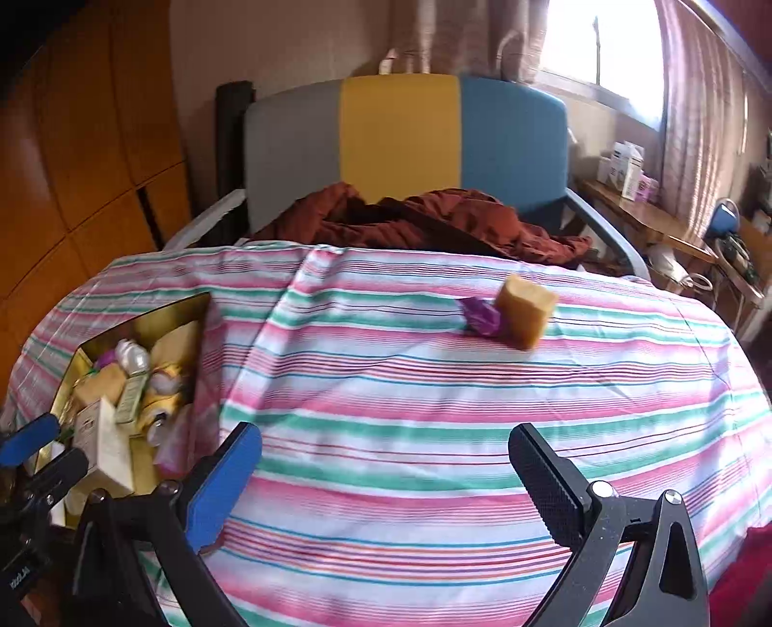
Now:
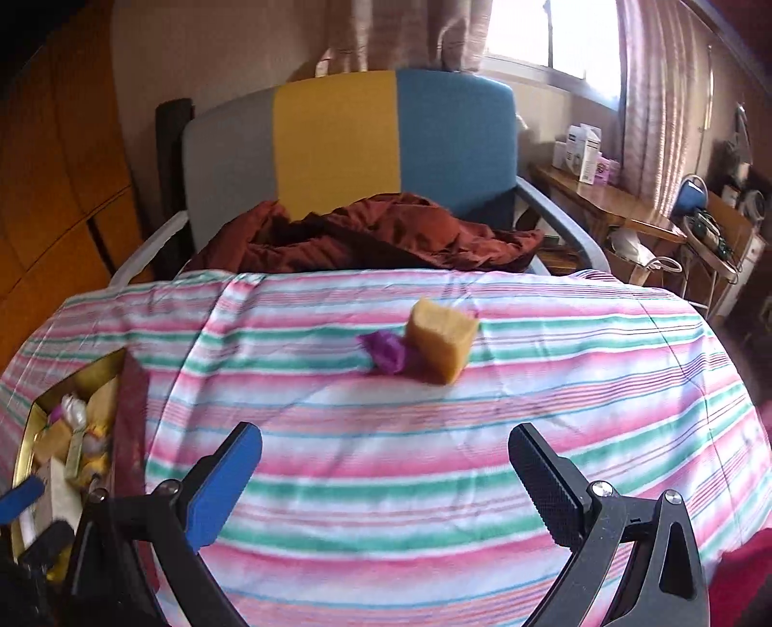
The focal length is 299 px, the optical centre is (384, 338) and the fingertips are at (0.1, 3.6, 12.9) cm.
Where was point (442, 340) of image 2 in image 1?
[532, 307]
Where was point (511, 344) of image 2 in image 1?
[575, 325]
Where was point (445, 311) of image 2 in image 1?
[531, 285]
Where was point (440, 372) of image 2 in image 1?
[523, 339]
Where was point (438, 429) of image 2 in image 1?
[525, 385]
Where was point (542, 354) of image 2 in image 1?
[600, 336]
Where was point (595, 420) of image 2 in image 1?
[644, 394]
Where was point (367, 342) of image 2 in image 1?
[465, 305]
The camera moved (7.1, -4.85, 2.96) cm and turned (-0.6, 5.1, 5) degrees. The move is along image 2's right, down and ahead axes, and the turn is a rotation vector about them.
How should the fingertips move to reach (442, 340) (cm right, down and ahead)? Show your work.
Same point in image 1: (532, 307)
Lens distortion: too large to triangulate
Depth ≈ 26.1 cm
Right of the camera = (x - centre x) * depth / focal length = (442 - 384) * 26.1 / 299 = 5.1 cm
Down from the camera = (y - centre y) * depth / focal length = (340 - 338) * 26.1 / 299 = 0.2 cm
Offset = (right, down, depth) - fingertips = (5.1, 0.2, 26.1) - (0.1, 3.6, 12.9) = (5.0, -3.4, 13.2) cm
Would closing now pinch that exact spot? no
